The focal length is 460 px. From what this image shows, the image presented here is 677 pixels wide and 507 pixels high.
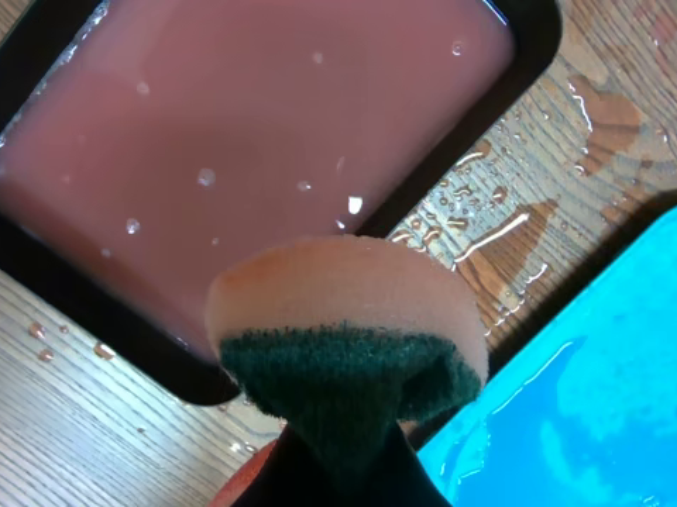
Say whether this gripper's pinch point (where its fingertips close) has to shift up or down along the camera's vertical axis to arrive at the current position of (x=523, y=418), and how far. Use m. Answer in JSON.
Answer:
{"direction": "down", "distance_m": 0.076}

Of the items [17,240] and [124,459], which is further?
[124,459]

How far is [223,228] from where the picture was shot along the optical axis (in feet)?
0.840

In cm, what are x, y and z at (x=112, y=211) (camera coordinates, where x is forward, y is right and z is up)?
(25.0, -12.4, 2.3)

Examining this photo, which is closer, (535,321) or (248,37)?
(248,37)

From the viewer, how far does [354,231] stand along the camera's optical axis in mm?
260

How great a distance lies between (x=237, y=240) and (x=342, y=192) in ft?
0.211

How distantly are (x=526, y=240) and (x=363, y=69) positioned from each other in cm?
13.9

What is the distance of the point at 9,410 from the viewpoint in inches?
11.02

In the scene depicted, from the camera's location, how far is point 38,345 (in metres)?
0.272

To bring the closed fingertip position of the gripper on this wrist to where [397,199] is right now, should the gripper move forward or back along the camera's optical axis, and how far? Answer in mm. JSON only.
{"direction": "forward", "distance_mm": 153}

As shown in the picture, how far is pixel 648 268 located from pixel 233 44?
0.906ft

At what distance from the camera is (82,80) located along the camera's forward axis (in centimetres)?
23.4

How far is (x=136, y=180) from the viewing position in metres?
0.247

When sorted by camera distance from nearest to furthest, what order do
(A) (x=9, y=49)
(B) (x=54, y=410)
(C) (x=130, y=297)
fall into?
(A) (x=9, y=49), (C) (x=130, y=297), (B) (x=54, y=410)

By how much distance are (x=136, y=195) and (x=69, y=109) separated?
0.175 feet

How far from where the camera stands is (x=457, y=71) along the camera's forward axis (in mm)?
244

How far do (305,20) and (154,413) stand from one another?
0.810 feet

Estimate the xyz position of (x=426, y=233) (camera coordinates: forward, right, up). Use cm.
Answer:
(27.0, 5.2, 1.2)

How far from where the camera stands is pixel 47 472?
11.47 inches

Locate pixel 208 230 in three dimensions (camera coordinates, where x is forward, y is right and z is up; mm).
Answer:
(256, -73, 13)

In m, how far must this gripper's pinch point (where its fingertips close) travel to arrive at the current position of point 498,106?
0.185

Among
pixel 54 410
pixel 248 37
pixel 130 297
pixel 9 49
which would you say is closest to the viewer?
pixel 9 49

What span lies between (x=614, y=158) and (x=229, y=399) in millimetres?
259

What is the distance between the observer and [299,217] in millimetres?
257

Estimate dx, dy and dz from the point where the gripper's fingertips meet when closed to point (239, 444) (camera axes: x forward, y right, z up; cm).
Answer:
(20.1, -6.4, -9.0)
